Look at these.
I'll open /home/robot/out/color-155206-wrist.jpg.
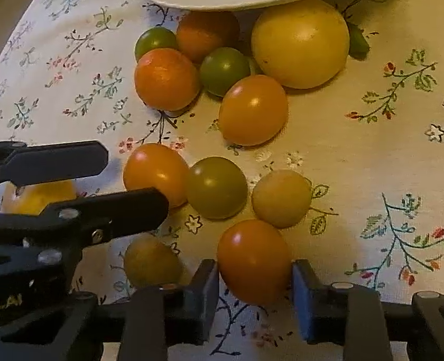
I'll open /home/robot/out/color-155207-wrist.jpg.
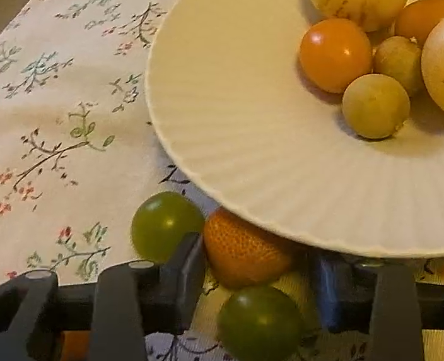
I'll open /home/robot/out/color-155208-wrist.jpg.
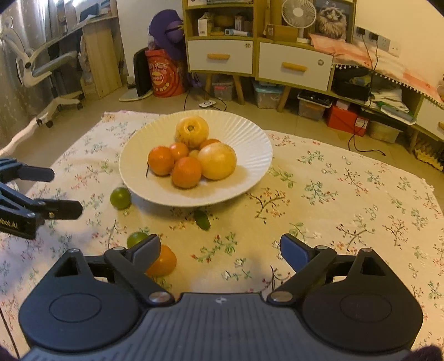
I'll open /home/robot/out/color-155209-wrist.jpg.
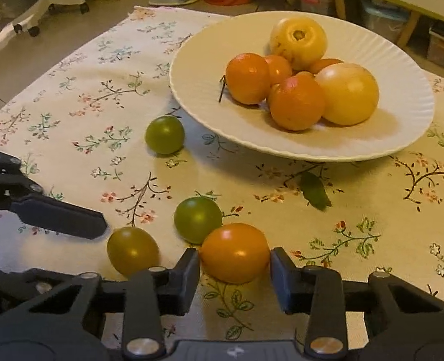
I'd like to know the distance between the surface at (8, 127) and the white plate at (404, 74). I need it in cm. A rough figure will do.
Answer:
39
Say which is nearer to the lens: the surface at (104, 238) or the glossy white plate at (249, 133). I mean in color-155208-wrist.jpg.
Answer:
surface at (104, 238)
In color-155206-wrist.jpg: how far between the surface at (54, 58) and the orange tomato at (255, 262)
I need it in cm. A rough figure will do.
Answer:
27
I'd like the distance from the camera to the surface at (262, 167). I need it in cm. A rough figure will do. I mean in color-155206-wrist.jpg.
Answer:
19
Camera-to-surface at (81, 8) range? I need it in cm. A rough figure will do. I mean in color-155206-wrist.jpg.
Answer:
31
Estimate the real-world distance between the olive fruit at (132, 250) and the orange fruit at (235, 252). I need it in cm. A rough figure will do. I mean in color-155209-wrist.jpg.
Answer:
5
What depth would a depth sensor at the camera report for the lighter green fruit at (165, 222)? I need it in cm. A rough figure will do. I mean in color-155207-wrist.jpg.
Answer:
17
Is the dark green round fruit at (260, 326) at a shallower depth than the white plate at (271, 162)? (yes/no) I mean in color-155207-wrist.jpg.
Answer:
yes
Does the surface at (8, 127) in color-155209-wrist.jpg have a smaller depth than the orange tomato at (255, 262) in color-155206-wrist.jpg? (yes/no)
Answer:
no
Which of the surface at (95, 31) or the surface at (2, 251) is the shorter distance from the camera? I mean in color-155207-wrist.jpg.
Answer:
surface at (2, 251)
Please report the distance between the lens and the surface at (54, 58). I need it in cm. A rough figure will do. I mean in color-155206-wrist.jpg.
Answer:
30
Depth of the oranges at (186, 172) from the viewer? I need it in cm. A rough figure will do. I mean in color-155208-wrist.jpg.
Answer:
23
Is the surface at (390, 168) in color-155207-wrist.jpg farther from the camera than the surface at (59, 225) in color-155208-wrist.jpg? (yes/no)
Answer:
no
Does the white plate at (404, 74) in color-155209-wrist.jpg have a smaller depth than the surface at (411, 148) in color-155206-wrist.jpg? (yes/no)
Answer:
no
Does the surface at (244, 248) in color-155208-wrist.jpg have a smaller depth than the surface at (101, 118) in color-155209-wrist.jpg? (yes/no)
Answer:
yes
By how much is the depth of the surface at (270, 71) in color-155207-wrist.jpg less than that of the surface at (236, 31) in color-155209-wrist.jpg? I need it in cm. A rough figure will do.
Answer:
7
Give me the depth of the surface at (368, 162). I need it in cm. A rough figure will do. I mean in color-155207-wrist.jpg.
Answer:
16
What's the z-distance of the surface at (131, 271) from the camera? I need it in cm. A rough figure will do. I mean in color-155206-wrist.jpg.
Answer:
18
